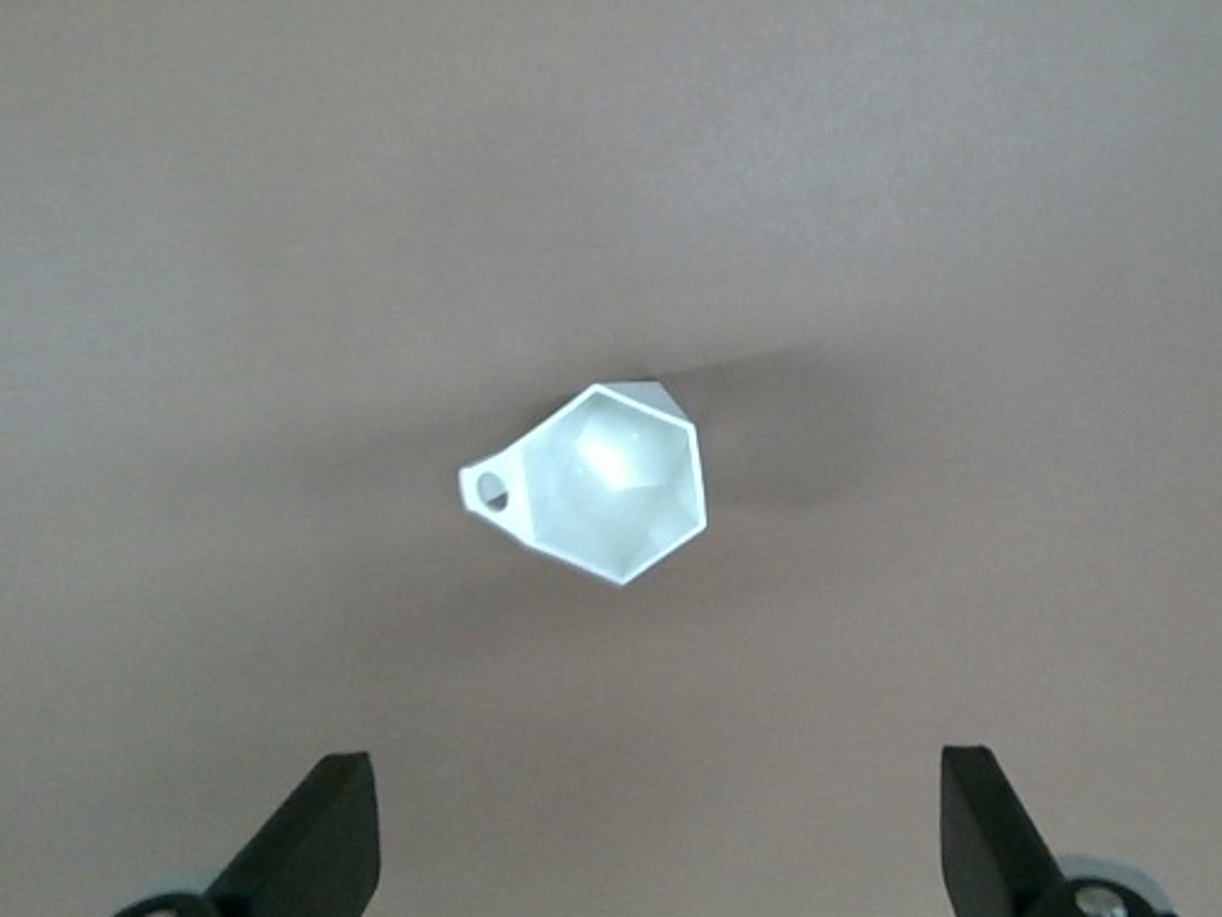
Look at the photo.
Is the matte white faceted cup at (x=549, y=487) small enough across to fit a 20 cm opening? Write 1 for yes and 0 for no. 1
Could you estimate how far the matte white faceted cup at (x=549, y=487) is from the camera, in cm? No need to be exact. Depth: 44 cm.
